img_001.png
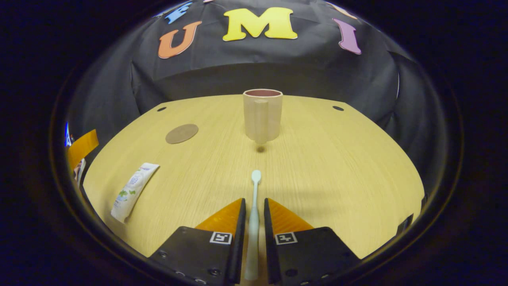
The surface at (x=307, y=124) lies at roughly thirty-one centimetres from the camera.
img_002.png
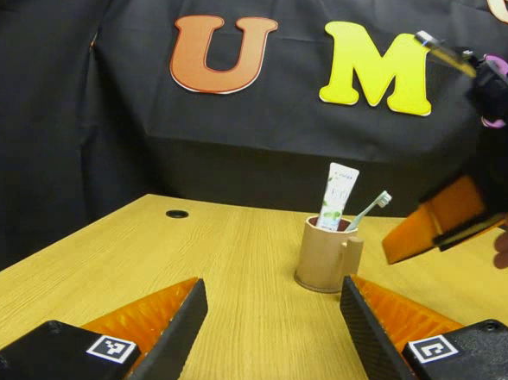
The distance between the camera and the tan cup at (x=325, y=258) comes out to thirty-four centimetres.
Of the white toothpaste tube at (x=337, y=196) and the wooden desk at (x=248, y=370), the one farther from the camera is the white toothpaste tube.
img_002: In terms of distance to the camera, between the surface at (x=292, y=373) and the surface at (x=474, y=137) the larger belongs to the surface at (x=474, y=137).
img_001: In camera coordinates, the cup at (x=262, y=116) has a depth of eighteen centimetres.
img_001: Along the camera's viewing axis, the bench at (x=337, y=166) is nineteen centimetres out.
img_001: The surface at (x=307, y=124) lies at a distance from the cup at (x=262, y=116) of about eighteen centimetres.
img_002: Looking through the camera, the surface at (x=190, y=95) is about sixty-nine centimetres away.
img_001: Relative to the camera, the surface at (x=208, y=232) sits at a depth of seven centimetres.
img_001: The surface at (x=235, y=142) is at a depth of twenty-five centimetres.
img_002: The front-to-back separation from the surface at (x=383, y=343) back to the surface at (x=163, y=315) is three centimetres.
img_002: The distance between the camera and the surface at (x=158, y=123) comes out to sixty-nine centimetres.
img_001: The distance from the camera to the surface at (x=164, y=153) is twenty-two centimetres.
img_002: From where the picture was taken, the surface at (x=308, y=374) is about twenty centimetres away.
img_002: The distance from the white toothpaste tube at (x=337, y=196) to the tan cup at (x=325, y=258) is nine centimetres.
